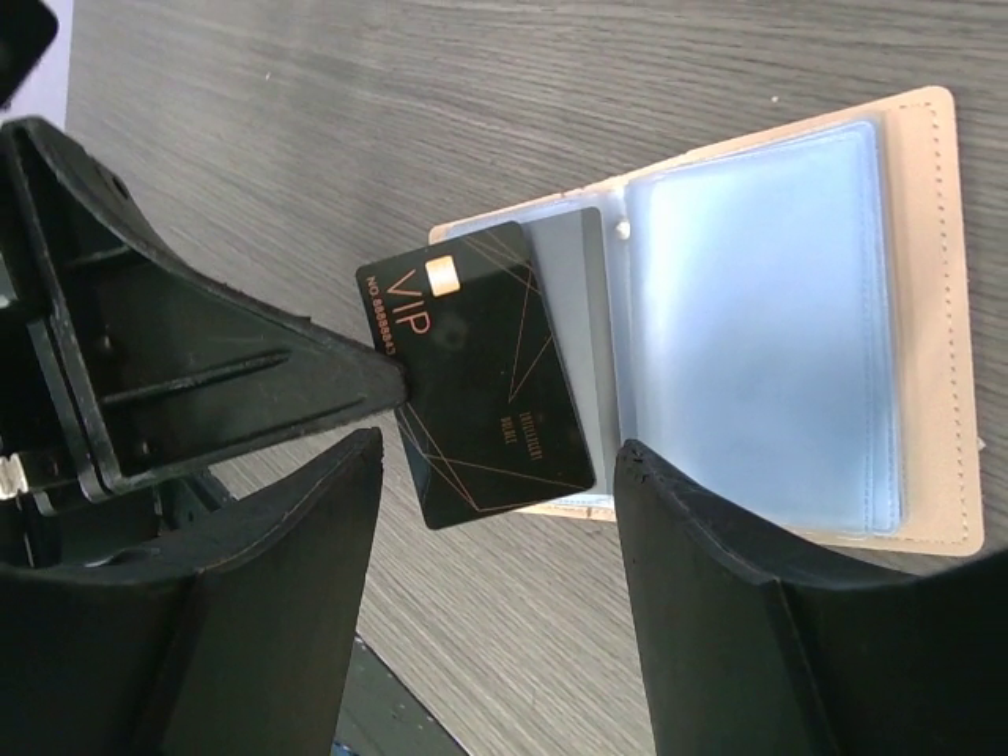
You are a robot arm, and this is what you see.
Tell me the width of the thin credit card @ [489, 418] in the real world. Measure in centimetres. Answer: 4.6 centimetres.
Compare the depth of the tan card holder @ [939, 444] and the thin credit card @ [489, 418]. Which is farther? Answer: The thin credit card.
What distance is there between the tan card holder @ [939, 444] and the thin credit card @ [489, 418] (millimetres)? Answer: 113 millimetres.
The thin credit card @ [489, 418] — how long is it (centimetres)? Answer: 8.3 centimetres.
